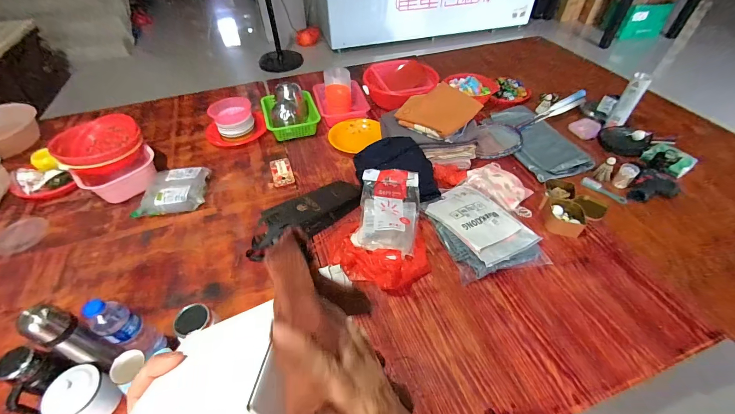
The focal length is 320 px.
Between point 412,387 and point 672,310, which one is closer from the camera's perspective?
point 412,387

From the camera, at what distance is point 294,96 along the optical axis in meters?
1.38

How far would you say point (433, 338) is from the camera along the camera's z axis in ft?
2.56

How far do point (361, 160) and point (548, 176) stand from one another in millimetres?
697

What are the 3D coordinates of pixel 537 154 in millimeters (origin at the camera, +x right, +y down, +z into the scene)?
(653, -203, 1224)

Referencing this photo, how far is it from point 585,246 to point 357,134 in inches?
35.67

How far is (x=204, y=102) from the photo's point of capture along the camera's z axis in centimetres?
165.1

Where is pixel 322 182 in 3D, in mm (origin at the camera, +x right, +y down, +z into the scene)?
(-166, -90, 1172)

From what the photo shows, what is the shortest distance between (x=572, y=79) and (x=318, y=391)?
1962 mm

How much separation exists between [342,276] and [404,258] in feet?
0.61

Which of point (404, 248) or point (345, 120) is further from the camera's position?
point (345, 120)

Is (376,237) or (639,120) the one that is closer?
(376,237)

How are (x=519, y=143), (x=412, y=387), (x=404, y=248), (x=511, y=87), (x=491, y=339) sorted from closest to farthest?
(x=412, y=387), (x=491, y=339), (x=404, y=248), (x=519, y=143), (x=511, y=87)

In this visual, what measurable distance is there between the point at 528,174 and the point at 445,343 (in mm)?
721

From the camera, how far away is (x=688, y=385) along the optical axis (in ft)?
2.94

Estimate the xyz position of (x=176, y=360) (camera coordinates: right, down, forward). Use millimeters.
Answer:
(-141, 113, 235)

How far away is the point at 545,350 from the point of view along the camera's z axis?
30.17 inches

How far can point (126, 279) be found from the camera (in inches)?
35.79

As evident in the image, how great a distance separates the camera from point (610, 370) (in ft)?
2.42

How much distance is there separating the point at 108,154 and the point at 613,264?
1671 mm

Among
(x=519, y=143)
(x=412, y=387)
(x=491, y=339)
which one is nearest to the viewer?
(x=412, y=387)

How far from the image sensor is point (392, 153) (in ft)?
3.53

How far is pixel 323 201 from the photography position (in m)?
1.02
